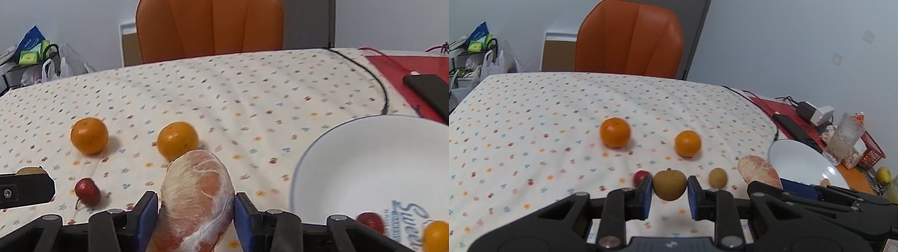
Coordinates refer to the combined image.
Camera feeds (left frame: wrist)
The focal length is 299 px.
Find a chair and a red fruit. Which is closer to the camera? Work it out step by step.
Chair: at (209, 8), depth ≈ 95.1 cm
Red fruit: at (88, 191), depth ≈ 24.4 cm
Depths: 24.4 < 95.1
Answer: red fruit
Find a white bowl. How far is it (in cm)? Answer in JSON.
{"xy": [368, 151], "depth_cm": 23.1}
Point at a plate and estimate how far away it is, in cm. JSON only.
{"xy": [388, 151], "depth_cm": 22.9}
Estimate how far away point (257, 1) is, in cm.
85.3
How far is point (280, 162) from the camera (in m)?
0.27
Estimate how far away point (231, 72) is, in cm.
45.6
